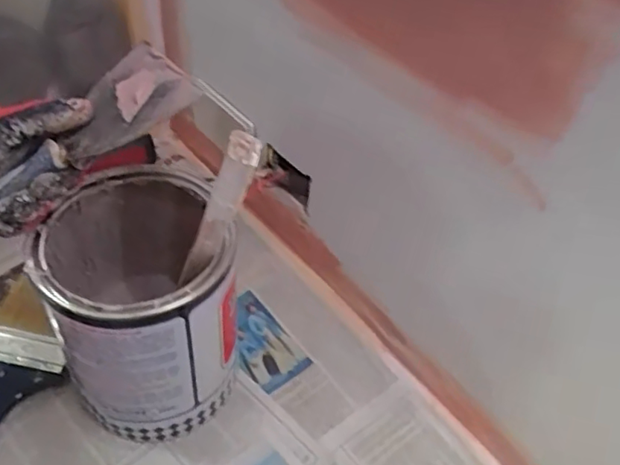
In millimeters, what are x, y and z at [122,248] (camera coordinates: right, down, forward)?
(-194, 17, 604)

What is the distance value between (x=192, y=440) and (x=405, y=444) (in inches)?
8.10

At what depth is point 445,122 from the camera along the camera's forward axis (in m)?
0.45

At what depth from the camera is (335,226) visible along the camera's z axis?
0.65m

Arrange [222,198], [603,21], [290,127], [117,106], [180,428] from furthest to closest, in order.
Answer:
1. [290,127]
2. [180,428]
3. [117,106]
4. [222,198]
5. [603,21]

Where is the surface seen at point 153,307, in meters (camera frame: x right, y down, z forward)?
(-0.113, 0.054, 0.422)

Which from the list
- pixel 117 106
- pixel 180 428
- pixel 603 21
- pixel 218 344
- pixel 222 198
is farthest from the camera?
pixel 180 428

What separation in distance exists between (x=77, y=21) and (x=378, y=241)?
1.477 ft

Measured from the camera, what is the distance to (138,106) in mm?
430

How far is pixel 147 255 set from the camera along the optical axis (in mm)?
608

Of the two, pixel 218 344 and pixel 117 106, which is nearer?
pixel 117 106

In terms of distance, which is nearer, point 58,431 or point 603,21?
point 603,21

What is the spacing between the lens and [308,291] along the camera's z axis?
2.325ft

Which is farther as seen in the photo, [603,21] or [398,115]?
[398,115]

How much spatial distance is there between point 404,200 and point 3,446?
0.44 metres

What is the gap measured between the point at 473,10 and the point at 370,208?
0.690 ft

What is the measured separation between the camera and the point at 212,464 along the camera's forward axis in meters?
0.55

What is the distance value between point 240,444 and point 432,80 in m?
0.37

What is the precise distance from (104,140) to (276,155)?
0.28 meters

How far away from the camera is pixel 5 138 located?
16.60 inches

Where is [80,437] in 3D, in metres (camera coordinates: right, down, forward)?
(-0.220, 0.197, 0.559)

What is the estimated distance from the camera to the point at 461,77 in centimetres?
44.1

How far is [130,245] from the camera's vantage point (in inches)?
23.70
